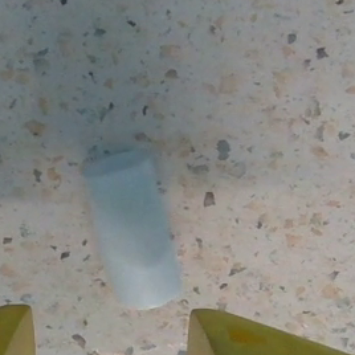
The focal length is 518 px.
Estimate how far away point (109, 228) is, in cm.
11.8
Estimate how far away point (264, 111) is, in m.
0.114
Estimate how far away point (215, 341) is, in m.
0.075
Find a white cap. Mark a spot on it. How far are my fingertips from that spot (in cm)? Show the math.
Where the fingertips would meet: pixel (110, 335), depth ≈ 9.3 cm
White cap: pixel (133, 227), depth ≈ 11.8 cm
Forward = object depth − fingertip depth = 11.8 − 9.3 = 2.5 cm
Right of the fingertips ≈ 0.6 cm
Down from the fingertips ≈ -1.6 cm
Straight-line distance = √(forward² + right² + down²) = √(2.5² + 0.6² + (-1.6)²) = 3.0 cm
